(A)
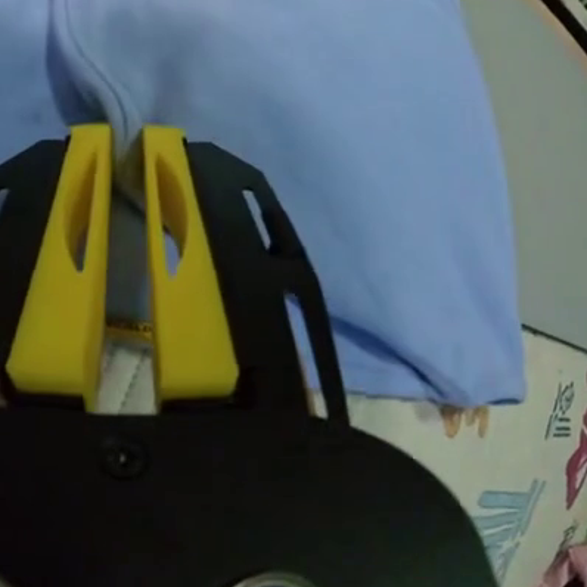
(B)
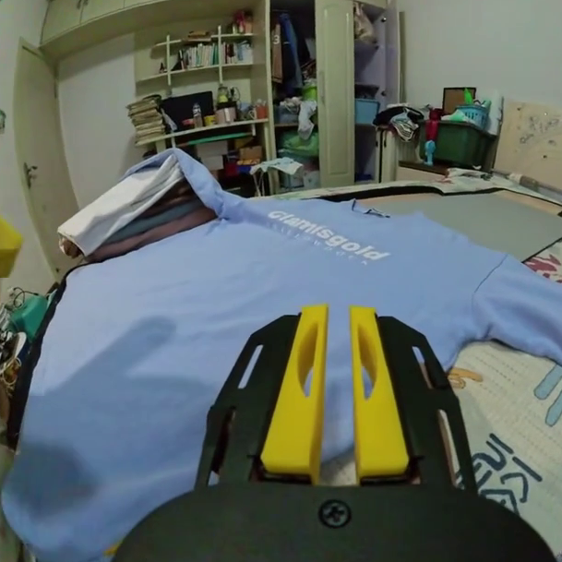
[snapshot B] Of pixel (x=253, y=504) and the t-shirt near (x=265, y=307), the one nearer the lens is pixel (x=253, y=504).
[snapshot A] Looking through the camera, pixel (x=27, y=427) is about 8.9 centimeters away.
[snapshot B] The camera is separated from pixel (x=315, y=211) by 89.7 centimeters.
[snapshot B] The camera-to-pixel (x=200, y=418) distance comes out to 27.1 centimeters.
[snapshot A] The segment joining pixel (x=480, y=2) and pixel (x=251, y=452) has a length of 77.5 centimeters.
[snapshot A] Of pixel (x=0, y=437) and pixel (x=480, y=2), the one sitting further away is pixel (x=480, y=2).
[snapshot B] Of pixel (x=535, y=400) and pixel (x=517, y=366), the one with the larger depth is pixel (x=517, y=366).
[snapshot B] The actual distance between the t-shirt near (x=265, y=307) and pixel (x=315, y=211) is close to 55.1 centimeters.
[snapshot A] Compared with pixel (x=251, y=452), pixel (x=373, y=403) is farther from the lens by 27.6 centimeters.
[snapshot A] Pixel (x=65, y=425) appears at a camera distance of 9.2 centimeters.
